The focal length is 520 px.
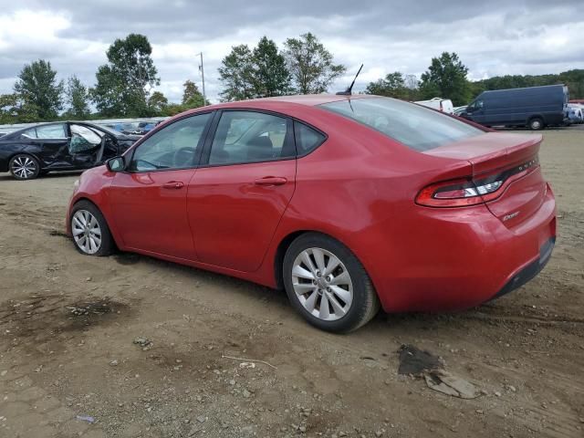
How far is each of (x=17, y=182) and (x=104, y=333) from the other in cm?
1018

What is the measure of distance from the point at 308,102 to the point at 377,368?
1.87 m

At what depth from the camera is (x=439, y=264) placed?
9.43ft

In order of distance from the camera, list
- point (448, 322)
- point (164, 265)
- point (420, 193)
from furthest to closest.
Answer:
point (164, 265) > point (448, 322) > point (420, 193)

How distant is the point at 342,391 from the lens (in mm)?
2797

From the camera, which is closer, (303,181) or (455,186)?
(455,186)

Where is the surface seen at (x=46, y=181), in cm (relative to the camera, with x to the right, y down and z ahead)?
(-569, -88, 1219)

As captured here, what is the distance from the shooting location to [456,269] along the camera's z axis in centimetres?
285

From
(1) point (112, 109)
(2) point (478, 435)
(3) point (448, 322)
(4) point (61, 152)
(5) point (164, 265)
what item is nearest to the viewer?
(2) point (478, 435)

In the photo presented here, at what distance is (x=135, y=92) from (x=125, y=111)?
479 cm

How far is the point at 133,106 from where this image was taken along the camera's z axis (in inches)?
2451

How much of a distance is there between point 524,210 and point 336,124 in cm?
125

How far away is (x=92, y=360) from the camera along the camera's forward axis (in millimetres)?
3199

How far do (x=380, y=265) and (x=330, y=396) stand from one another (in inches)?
30.8

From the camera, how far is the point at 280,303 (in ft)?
13.1

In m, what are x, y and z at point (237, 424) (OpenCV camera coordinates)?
(-0.26, 1.00, 2.55)

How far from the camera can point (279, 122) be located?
3654 millimetres

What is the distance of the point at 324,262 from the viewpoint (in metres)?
3.32

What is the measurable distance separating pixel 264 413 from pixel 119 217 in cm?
285

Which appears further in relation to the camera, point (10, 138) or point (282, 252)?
point (10, 138)

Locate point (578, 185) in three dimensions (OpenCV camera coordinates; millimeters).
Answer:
(4486, -522, 8227)

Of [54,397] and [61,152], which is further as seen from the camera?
[61,152]

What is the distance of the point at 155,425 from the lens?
8.39 ft
